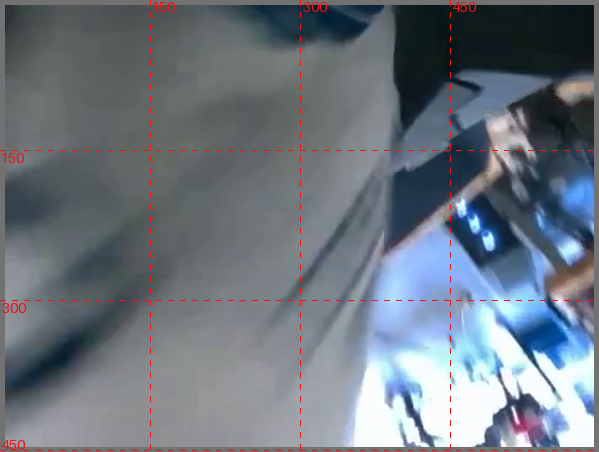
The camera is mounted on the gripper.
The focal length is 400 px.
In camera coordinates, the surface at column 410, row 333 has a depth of 3.37 m.
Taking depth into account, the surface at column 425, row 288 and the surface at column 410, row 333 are 0.54 m apart.
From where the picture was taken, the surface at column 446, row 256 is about 2.84 m away.
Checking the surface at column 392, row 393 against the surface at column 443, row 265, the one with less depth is the surface at column 443, row 265.
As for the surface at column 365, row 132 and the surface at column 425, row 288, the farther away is the surface at column 425, row 288.
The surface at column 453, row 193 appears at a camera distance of 0.38 m.
